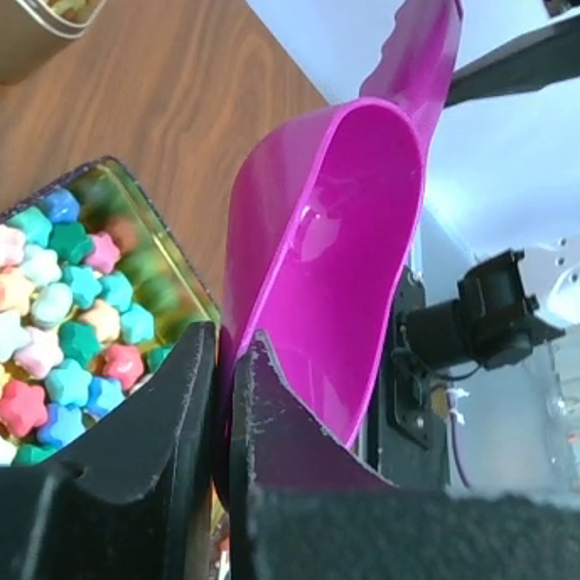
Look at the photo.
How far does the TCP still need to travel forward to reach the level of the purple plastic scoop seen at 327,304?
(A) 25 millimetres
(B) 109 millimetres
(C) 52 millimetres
A
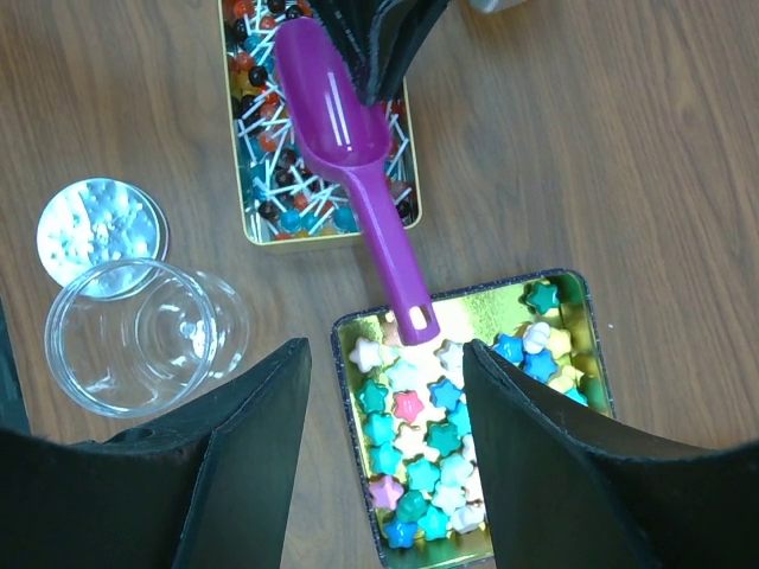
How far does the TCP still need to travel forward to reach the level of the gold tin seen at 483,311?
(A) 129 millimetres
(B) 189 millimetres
A
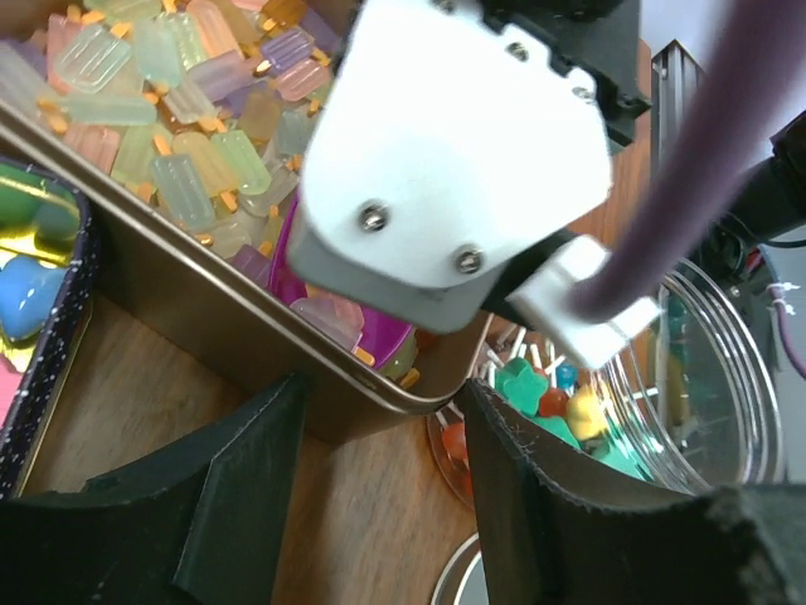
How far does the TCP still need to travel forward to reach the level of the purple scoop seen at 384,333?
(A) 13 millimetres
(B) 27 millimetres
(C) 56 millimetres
B
